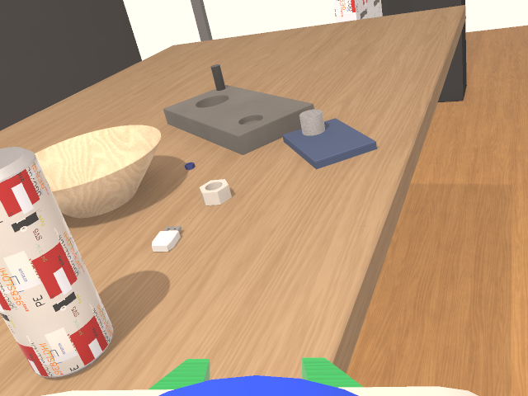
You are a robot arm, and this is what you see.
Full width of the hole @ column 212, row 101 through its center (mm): 49 mm
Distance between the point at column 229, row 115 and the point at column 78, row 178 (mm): 192 mm
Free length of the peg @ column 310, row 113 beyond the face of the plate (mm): 21 mm
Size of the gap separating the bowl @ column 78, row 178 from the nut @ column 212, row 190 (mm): 58 mm
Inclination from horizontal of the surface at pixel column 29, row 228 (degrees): 90 degrees
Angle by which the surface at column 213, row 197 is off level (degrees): 90 degrees
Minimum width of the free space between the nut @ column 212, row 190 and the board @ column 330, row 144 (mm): 87 mm
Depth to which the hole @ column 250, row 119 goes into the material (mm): 7 mm
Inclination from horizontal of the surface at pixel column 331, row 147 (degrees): 0 degrees
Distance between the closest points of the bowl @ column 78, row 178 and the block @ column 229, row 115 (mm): 78 mm
